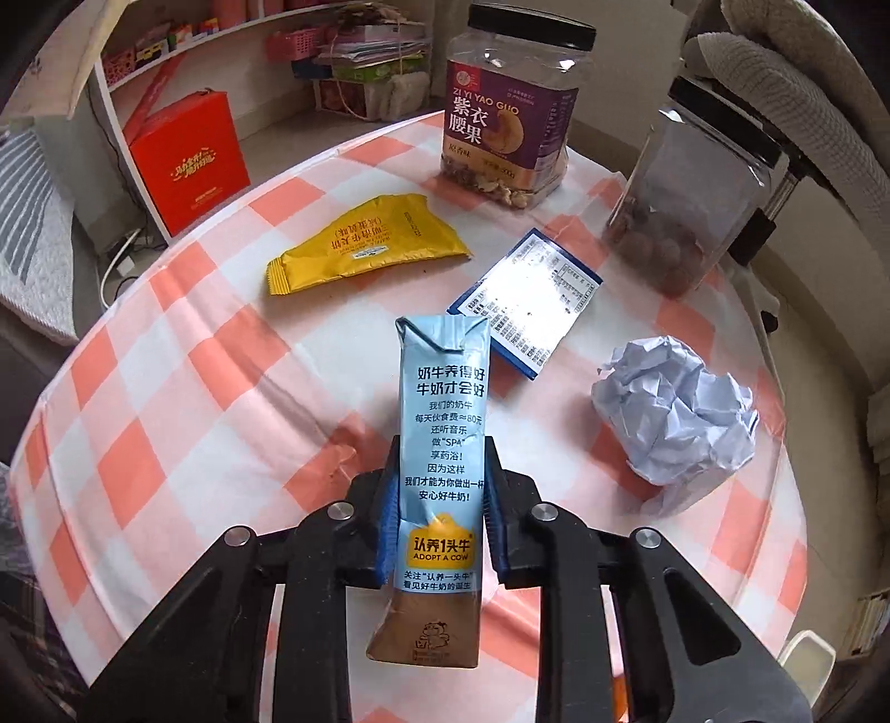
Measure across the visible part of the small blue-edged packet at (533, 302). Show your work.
Physical size ~ 5.6 cm
Edges: (491, 268), (569, 331)
Size in pixels = sqrt((569 - 491)**2 + (331 - 268)**2) = 100 px
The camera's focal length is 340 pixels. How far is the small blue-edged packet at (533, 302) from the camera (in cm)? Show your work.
Distance = focal length * physical size / size in pixels = 340 * 5.6 / 100 = 19.0 cm
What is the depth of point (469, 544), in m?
0.09
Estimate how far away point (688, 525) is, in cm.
14.7
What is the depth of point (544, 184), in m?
0.25
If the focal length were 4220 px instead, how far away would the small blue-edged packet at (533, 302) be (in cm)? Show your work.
Distance = focal length * physical size / size in pixels = 4220 * 5.6 / 100 = 236.3 cm
